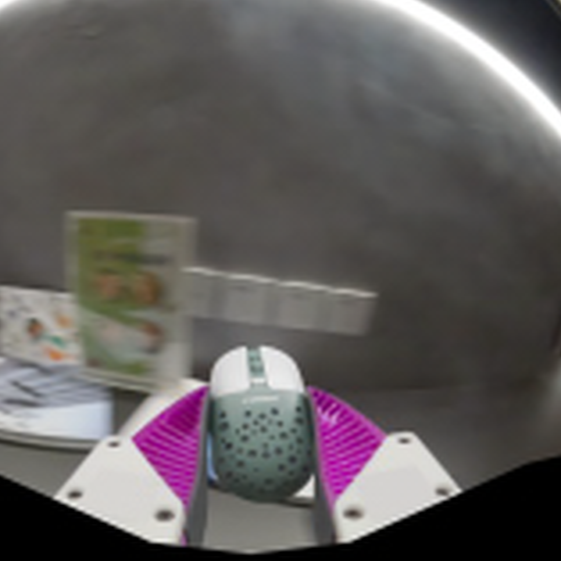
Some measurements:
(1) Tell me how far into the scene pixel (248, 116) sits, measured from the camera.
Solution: About 50 cm from the camera.
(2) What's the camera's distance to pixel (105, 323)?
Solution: It's about 47 cm away.
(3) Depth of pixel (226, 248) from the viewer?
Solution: I'd estimate 54 cm.
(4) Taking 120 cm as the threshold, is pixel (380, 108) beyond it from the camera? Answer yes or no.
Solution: No.
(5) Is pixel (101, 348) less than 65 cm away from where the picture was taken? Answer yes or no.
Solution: Yes.
